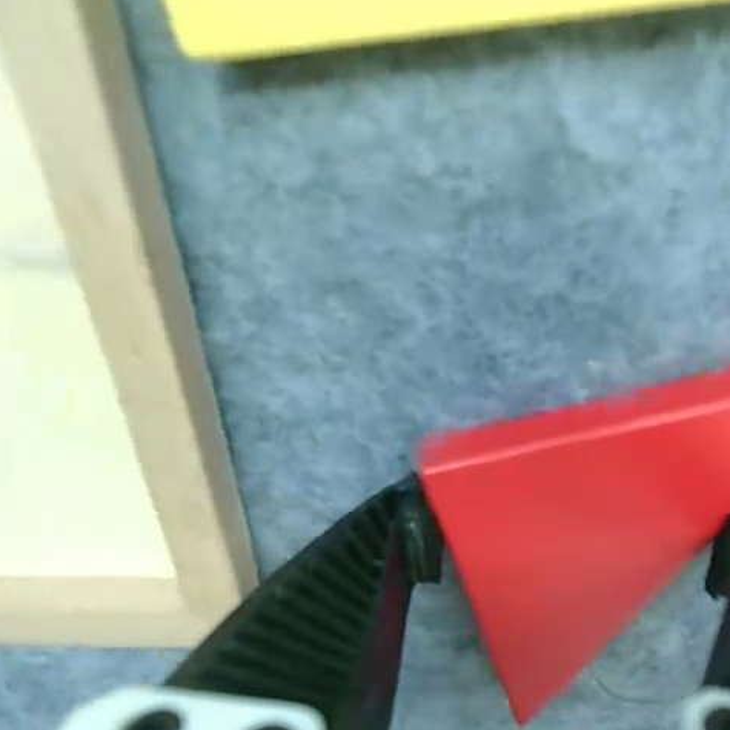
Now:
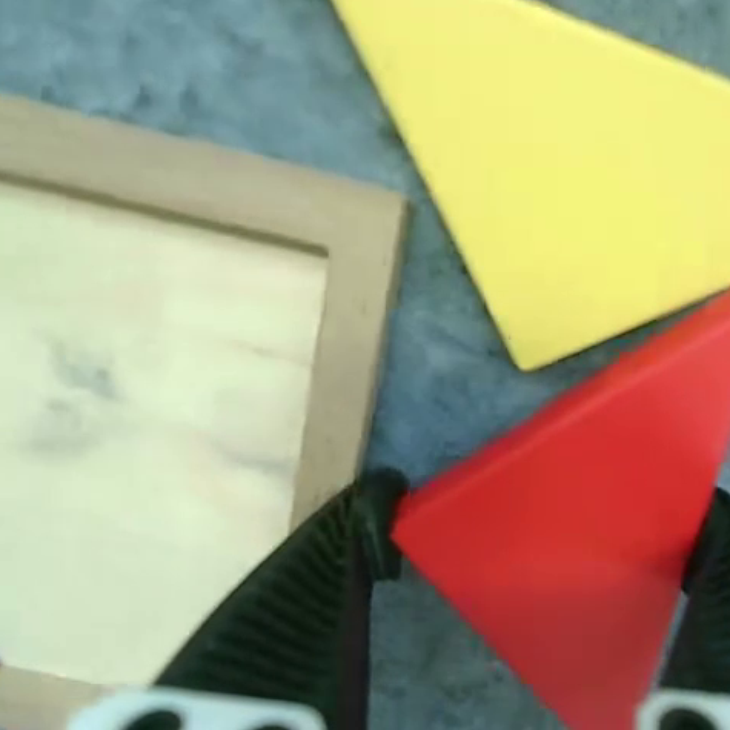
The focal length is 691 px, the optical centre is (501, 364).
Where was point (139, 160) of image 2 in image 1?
out of view
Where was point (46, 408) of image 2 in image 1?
out of view
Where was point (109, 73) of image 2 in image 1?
out of view
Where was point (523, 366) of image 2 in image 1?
moved
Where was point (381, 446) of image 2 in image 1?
[193, 205]
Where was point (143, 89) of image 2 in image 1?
out of view
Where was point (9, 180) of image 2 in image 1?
out of view
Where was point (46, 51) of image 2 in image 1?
out of view
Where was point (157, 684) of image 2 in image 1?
on the gripper
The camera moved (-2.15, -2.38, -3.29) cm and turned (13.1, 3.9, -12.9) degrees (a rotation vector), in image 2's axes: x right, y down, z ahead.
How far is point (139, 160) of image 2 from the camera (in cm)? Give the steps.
Match in image 1: out of view, so can't triangulate
Estimated depth ≈ 9.8 cm
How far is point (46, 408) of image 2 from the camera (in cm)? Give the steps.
Match in image 1: out of view, so can't triangulate
Estimated depth ≈ 12.0 cm
